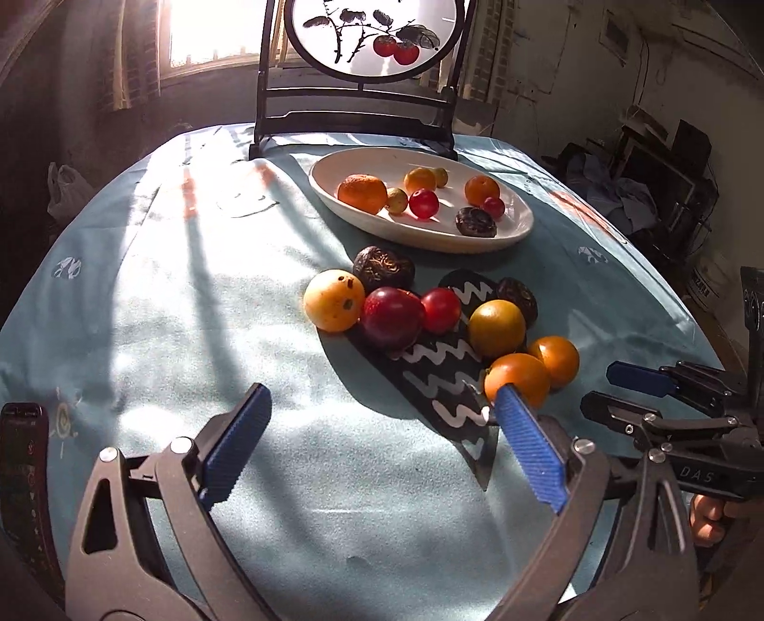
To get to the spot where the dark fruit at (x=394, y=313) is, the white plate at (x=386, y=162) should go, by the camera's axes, 0.001 meters right, 0.207 meters down and 0.222 meters back.
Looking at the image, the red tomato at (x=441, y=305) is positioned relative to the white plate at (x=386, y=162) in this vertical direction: down.
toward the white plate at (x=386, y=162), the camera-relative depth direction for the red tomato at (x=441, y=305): farther
